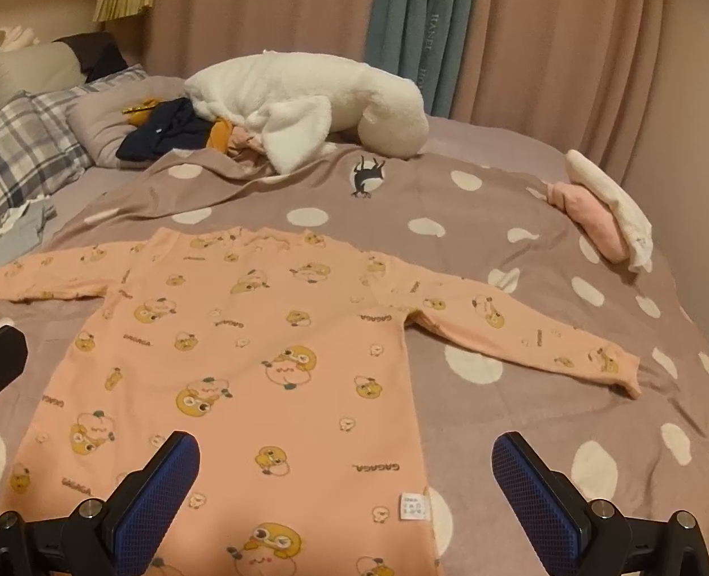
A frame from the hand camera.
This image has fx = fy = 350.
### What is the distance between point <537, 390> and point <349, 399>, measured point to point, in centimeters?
19.2

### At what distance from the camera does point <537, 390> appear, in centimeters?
30.5

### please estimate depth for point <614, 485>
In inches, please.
8.4

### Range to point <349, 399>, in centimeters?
27.1

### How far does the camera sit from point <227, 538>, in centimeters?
16.5

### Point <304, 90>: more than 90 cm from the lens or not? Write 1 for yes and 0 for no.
0

